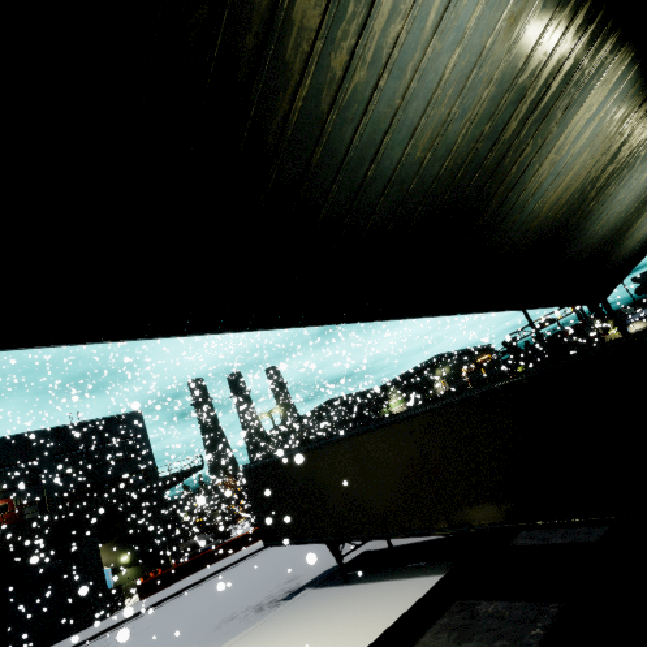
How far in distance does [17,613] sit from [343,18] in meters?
31.8

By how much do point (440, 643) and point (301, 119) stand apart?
29.3 feet

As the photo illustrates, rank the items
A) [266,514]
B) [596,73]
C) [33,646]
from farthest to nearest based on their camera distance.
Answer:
[33,646]
[266,514]
[596,73]

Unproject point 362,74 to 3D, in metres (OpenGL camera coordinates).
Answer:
(0.38, 2.52, -4.40)

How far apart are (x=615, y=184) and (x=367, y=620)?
11.9 meters

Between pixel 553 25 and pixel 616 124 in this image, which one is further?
pixel 616 124

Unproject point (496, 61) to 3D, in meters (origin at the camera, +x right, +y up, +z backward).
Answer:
(2.16, 3.27, -5.48)

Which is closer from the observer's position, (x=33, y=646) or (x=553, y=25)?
(x=553, y=25)

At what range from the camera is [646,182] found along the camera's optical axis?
12401 millimetres

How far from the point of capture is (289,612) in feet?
35.9

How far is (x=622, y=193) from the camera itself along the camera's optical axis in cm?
1175

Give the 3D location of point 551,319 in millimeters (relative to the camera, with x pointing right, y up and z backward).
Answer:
(23797, 251, -44655)

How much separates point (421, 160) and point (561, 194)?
525 cm

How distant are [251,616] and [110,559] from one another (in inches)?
1031

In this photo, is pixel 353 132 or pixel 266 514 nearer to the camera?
pixel 353 132

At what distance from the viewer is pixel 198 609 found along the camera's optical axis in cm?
1736

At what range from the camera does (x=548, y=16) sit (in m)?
5.54

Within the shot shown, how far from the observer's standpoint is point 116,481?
116 ft

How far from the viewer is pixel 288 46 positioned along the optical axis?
3.76m

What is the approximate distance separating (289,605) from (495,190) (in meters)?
11.9

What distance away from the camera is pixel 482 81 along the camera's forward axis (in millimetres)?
5550

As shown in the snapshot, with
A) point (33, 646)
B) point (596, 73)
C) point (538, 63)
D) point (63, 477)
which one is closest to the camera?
point (538, 63)

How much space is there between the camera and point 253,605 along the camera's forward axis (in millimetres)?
14327
